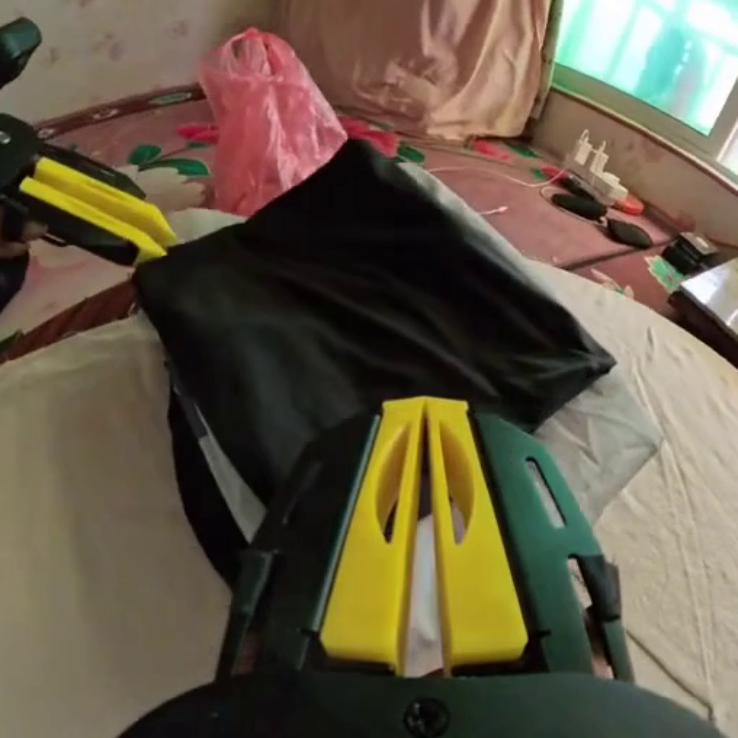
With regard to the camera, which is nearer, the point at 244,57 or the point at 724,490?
the point at 724,490

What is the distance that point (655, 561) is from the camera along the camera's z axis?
0.27 m

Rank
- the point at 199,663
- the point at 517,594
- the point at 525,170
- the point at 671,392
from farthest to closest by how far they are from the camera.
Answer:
the point at 525,170, the point at 671,392, the point at 199,663, the point at 517,594

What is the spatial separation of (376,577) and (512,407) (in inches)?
6.87

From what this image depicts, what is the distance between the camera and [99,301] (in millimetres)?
408

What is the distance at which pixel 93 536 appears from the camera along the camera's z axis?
247 mm

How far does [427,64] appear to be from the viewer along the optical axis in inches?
43.88

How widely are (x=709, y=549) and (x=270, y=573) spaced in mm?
427

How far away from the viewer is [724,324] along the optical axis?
50.6 centimetres

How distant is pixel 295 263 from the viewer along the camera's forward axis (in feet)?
0.95

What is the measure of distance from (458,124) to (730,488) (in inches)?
51.20

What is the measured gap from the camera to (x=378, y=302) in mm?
267

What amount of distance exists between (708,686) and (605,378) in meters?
0.29

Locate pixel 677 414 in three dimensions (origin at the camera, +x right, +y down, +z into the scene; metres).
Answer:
(0.366, 0.049, 0.391)

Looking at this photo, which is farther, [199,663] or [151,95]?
[151,95]

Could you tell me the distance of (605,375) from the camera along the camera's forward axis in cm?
25.1

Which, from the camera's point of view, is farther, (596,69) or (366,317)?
(596,69)

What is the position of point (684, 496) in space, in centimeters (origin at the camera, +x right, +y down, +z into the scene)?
(31.9, 12.5, 31.7)

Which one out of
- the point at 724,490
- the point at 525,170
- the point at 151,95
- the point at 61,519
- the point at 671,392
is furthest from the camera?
the point at 151,95

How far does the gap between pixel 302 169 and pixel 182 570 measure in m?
0.59

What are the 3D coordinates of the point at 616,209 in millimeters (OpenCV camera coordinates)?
(696, -475, 983)

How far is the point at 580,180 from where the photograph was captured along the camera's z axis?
101.2 centimetres

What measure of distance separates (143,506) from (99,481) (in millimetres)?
47
